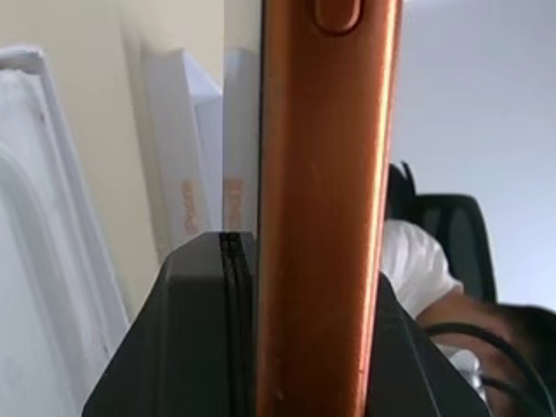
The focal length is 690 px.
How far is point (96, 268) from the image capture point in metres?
0.266

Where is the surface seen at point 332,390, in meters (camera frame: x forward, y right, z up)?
(0.059, 0.005, -0.015)

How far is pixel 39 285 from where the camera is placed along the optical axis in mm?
227

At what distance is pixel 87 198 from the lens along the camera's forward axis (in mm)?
264

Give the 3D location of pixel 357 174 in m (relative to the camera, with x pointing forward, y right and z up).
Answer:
(0.057, 0.006, 0.003)

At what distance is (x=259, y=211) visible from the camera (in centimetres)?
5.8

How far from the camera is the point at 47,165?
0.820 feet

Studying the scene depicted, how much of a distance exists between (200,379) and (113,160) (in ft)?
0.894

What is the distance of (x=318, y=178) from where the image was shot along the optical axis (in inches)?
2.23

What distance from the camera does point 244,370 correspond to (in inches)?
2.64

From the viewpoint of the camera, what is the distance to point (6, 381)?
0.194 m

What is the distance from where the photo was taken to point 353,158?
0.057 metres

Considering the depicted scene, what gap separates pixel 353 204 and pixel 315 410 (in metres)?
0.018

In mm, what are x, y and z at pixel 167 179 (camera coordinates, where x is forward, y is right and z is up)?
(403, -66, 17)

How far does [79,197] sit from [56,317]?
0.169 feet
